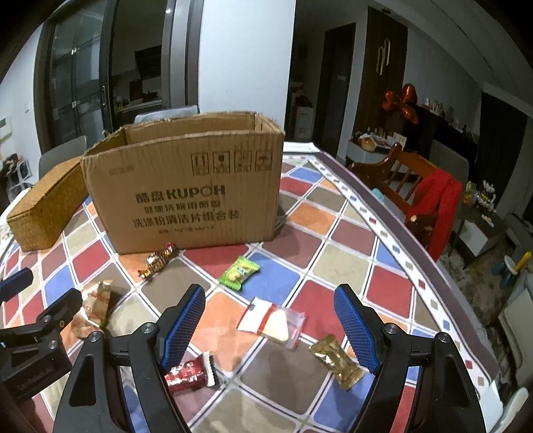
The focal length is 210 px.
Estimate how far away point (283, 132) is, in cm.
19.0
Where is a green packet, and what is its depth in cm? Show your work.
Pixel: (243, 268)
Opposite edges: (231, 265), (246, 279)
Size in the image = sqrt((246 - 231)^2 + (279 - 265)^2) = 21 px
True size ≈ 2.4 cm
Distance from the camera = focal length * true size / size in the image = 210 * 2.4 / 21 = 24.0 cm
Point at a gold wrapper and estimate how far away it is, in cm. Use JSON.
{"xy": [326, 350], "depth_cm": 16.4}
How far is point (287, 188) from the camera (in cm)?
41.1
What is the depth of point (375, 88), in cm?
179.0
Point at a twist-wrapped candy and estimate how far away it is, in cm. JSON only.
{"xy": [158, 259], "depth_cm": 22.3}
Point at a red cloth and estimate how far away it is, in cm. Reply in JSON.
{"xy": [439, 190], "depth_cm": 46.8}
